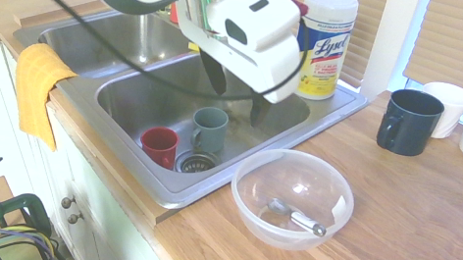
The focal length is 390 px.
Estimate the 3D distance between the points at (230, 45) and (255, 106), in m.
0.088
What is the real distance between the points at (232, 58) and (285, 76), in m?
0.074
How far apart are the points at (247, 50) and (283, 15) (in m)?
0.048
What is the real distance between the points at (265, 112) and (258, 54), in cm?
14.2
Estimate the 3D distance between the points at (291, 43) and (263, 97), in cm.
9.8
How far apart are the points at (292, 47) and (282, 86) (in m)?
0.043
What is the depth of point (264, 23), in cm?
37.2
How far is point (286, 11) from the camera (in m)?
0.378
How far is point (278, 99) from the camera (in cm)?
42.0
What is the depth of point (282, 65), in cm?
39.4
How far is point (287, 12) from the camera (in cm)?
37.8
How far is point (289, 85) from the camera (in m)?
0.416
